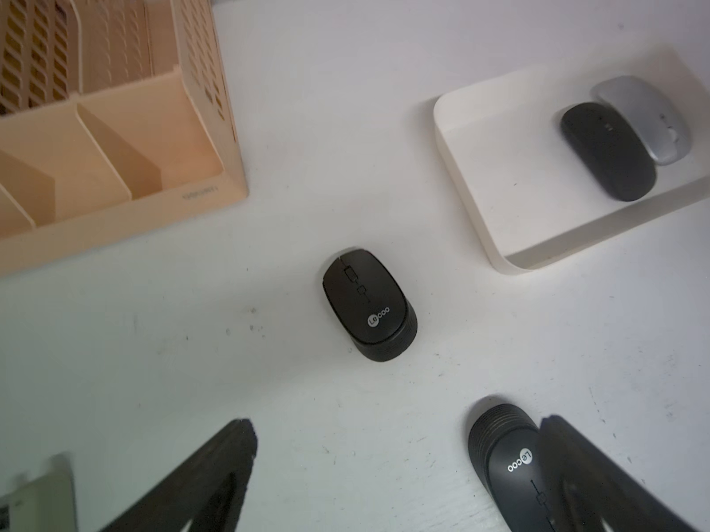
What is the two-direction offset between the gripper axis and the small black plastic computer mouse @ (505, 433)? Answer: right 8.0 centimetres, down 11.9 centimetres
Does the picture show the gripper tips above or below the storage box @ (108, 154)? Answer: below
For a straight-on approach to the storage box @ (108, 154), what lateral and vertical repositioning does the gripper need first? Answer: left 24.0 centimetres, up 5.2 centimetres
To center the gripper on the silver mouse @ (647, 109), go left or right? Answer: right
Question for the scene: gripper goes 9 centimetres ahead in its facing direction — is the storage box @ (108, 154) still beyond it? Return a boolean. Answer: true
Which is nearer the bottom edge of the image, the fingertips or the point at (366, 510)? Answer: the point at (366, 510)
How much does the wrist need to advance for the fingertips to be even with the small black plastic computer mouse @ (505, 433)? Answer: about 8.2 centimetres
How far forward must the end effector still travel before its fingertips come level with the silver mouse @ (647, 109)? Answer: about 29.4 centimetres
